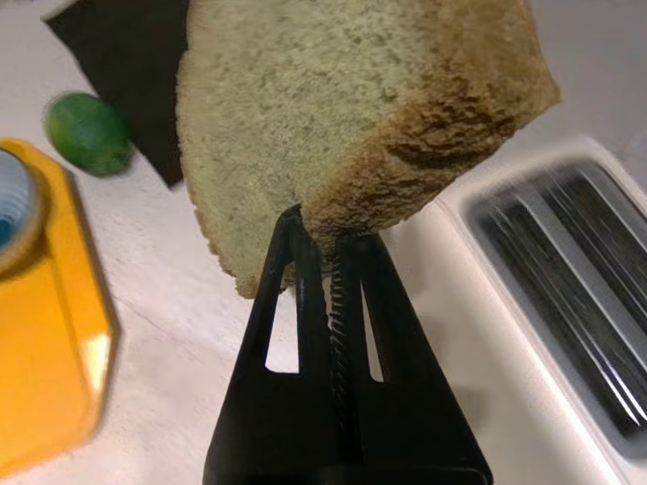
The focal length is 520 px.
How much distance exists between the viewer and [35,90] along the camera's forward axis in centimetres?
49.7

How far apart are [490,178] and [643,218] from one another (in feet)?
0.284

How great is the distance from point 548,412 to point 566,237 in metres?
0.098

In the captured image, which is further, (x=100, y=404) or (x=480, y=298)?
(x=100, y=404)

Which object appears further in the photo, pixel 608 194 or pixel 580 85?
pixel 580 85

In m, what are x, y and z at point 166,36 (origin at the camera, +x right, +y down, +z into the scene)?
(-0.167, -0.218, 0.535)

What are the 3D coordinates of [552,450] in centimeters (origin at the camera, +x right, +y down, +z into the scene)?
(11.5, 10.6, 27.3)

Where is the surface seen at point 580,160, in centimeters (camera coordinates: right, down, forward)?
(14.7, -4.7, 31.5)

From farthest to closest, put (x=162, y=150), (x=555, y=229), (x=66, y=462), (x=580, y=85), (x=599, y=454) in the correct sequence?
(x=580, y=85) > (x=162, y=150) > (x=66, y=462) > (x=555, y=229) > (x=599, y=454)

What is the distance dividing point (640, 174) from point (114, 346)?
0.503 m

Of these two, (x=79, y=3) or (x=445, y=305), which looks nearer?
(x=445, y=305)

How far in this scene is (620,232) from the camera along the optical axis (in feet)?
0.998

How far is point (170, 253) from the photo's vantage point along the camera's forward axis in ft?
1.477

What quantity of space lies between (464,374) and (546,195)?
118 millimetres

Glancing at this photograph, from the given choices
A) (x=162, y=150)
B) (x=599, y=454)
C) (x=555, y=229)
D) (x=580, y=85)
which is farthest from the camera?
(x=580, y=85)

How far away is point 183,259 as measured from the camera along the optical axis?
448 millimetres

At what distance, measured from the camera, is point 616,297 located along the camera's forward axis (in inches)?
11.42

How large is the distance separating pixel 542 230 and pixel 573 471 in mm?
126

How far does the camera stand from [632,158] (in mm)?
526

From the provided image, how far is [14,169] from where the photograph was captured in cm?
39.7

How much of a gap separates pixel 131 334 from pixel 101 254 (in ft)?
0.281

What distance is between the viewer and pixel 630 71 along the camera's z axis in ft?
1.874

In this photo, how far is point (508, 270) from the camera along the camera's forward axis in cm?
28.9
